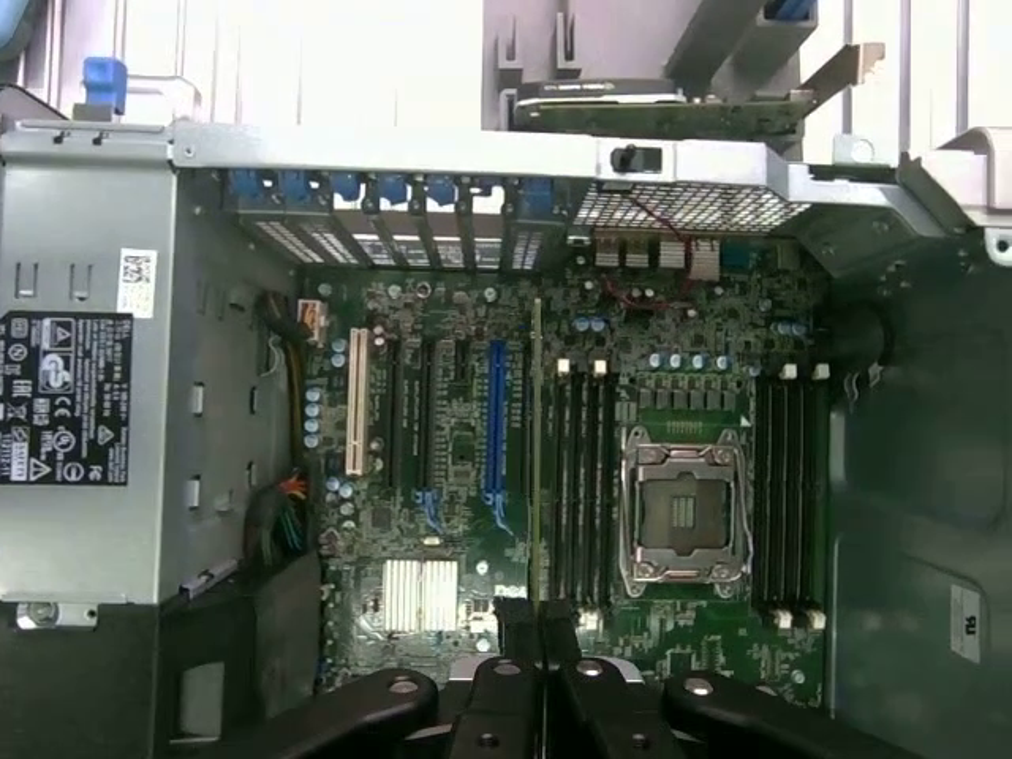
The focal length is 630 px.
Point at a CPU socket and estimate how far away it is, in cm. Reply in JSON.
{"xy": [683, 517], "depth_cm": 37.6}
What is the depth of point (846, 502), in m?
0.367
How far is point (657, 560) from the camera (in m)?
0.373
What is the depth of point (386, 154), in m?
0.231
